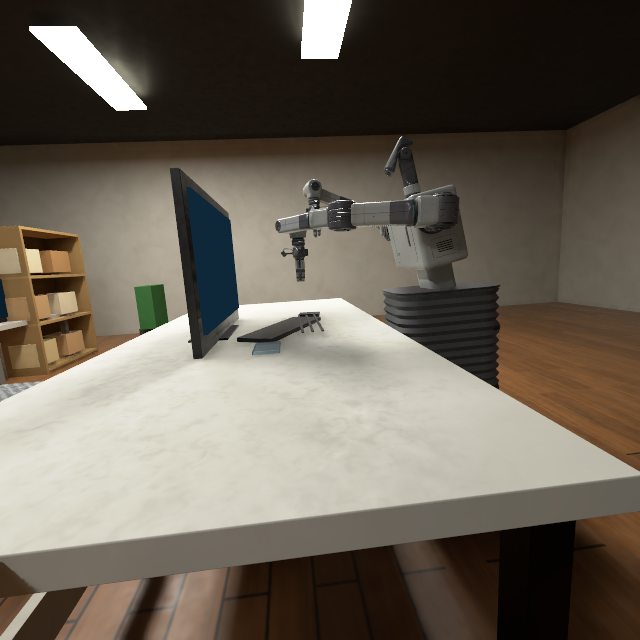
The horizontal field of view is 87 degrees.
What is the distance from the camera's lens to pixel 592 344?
3.504 m

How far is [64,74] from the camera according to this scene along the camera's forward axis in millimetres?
3522

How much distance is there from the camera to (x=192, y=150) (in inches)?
216.97

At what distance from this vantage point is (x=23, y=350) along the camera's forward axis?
11.638 feet

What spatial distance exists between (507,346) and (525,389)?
1.291 metres

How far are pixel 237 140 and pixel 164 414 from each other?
5.952 meters

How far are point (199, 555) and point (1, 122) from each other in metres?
6.506

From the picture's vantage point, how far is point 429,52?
3.526m

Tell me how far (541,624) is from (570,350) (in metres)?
3.643

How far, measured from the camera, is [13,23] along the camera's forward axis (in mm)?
2789

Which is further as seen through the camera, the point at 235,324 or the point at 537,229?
the point at 537,229

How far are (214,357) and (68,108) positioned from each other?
5122mm

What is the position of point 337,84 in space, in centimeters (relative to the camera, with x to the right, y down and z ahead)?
(21.0, -282.2, 404.6)

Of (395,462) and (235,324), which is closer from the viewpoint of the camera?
(395,462)

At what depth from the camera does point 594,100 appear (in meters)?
4.915

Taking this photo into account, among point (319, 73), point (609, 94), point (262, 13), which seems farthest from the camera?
point (609, 94)

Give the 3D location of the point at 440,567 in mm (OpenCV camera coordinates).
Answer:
(389, 799, 1090)

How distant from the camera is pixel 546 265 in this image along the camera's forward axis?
21.048ft

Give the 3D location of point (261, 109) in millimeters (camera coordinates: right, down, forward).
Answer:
(-791, -2847, 4565)

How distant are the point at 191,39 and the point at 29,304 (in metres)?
3.056

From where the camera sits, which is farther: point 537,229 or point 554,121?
point 537,229

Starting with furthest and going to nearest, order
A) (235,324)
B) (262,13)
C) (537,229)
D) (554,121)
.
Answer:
(537,229) → (554,121) → (262,13) → (235,324)

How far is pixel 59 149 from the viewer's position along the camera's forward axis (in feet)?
17.465
